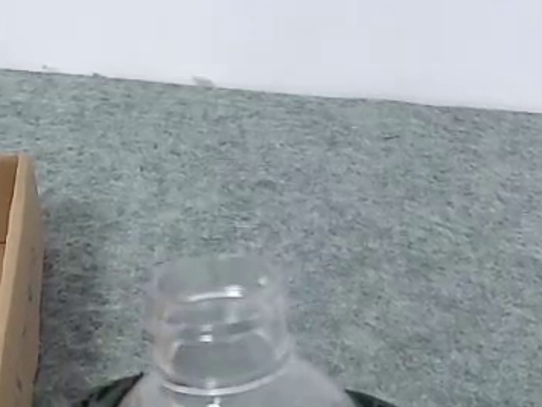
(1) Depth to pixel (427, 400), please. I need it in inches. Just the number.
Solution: 10.5
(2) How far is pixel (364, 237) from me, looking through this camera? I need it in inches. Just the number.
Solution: 12.9
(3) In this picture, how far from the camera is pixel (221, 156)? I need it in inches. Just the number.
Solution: 14.3
